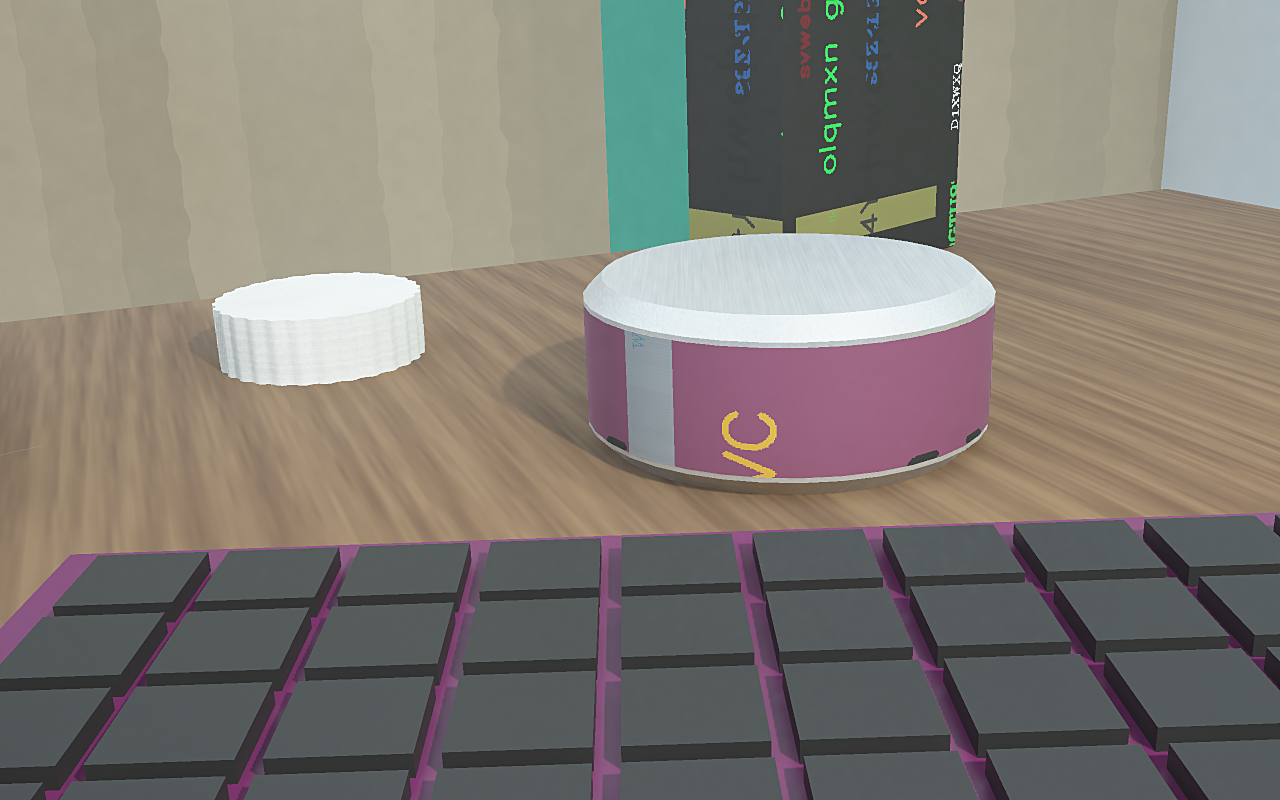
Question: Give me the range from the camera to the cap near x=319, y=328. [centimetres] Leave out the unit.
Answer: 32.2

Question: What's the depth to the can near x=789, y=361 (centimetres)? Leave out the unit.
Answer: 23.6

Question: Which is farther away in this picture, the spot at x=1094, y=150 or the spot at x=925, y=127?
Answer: spot at x=1094, y=150

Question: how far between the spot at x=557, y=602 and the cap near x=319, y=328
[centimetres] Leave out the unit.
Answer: 17.1

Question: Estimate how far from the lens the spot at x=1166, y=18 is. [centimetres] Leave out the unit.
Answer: 391.3

